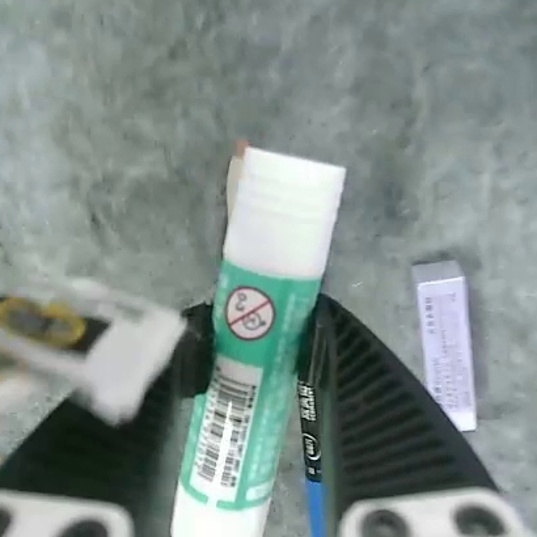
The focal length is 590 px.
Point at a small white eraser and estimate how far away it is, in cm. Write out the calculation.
Pixel: (440, 282)
Edge pixels: (424, 349), (470, 344)
Size in the image = √((470 − 424)² + (349 − 344)²) = 46 px
Physical size ≈ 1.6 cm
Distance = focal length × physical size / size in the image = 590 × 1.6 / 46 = 20.5 cm
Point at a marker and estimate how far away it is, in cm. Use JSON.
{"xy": [312, 354], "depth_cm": 12.9}
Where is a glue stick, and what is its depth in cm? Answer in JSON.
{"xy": [283, 218], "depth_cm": 12.4}
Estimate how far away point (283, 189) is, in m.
0.123
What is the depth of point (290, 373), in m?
0.133
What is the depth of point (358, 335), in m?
0.122
